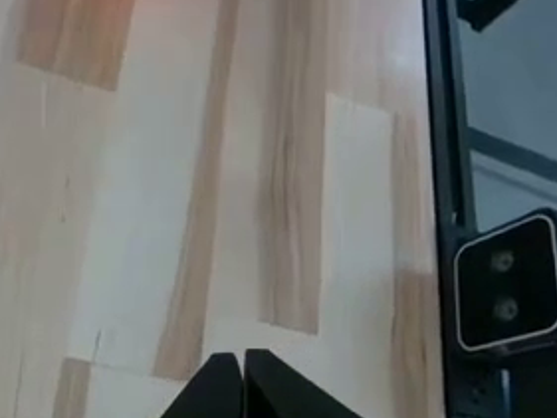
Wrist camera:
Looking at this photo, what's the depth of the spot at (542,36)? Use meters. 2.041 m, roughly.
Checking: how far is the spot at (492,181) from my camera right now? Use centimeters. Approximately 166.8 cm.
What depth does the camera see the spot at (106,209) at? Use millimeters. Somewhere near 212 mm.
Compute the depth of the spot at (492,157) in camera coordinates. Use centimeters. It's about 169.7 cm away.
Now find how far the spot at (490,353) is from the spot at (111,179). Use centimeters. It's about 14.6 cm.
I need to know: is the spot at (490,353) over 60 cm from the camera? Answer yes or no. no
